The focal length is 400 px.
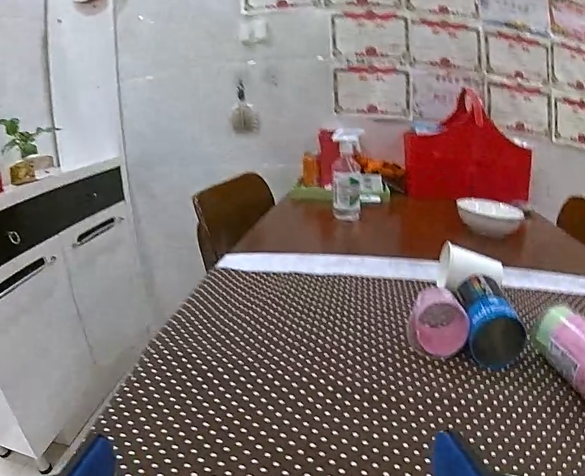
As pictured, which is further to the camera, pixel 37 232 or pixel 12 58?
pixel 12 58

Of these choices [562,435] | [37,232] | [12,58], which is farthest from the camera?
[12,58]

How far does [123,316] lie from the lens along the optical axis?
5.020 feet

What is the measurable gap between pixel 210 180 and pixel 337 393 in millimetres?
1298

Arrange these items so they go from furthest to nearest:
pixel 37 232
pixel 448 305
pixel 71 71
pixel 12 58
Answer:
1. pixel 71 71
2. pixel 12 58
3. pixel 37 232
4. pixel 448 305

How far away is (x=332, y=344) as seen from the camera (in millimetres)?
438

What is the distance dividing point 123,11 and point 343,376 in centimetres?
165.9

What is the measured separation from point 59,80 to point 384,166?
4.607 ft

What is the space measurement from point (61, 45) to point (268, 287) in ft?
5.205

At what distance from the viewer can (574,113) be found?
122.3 centimetres

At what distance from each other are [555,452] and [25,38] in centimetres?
200.2

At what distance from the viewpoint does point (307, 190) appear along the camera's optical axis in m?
1.204

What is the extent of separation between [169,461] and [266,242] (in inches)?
21.82

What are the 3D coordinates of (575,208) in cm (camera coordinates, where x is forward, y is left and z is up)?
(112.5, -96.3, 15.7)

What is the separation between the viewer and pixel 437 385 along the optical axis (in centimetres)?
36.2

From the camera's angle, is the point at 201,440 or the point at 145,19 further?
the point at 145,19

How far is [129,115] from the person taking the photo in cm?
151.1

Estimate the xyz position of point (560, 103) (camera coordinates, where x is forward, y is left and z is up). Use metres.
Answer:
(1.227, -1.012, 0.575)

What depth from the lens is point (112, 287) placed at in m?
1.466

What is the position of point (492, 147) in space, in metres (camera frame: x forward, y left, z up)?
(1.143, -0.627, 0.313)

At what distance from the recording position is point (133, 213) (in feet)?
5.385

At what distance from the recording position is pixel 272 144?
146.9cm

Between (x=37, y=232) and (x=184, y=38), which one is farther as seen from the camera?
(x=184, y=38)
